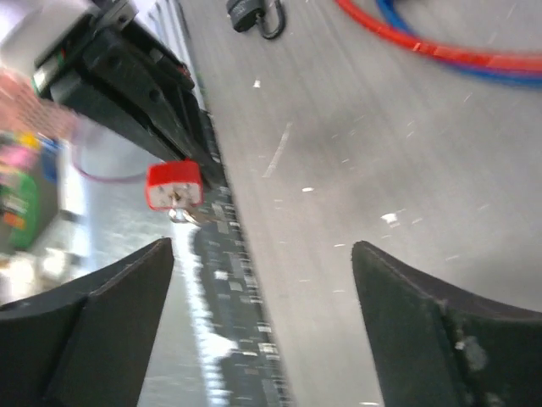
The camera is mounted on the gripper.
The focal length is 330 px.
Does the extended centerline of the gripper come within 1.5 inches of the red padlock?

no

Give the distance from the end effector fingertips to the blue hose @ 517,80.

Around 11 inches, I'd say.

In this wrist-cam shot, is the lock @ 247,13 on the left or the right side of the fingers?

Left, I think.

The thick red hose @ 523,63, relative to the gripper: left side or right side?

Easy: right.

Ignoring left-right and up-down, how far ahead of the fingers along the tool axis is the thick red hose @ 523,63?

7 inches.

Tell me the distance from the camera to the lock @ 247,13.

That's 19 inches.

